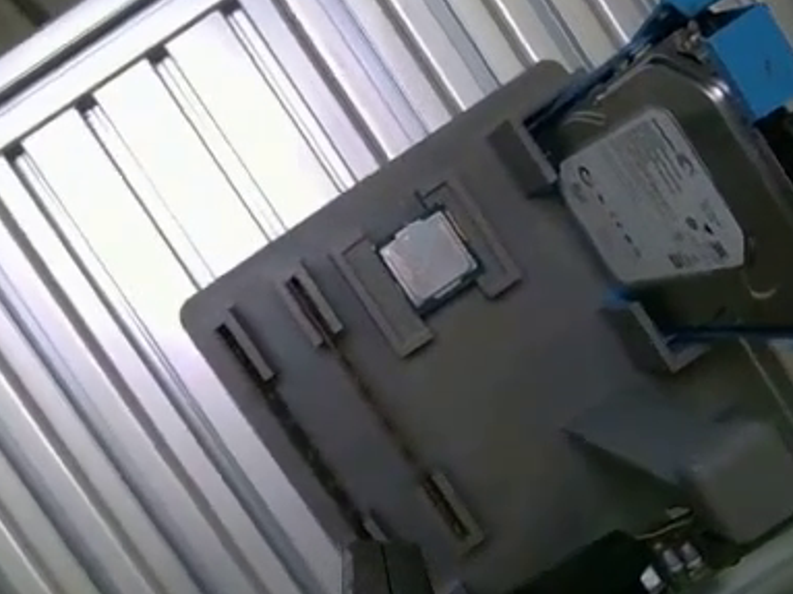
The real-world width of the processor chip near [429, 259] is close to 33 millimeters.
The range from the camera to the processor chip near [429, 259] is 353 millimeters.
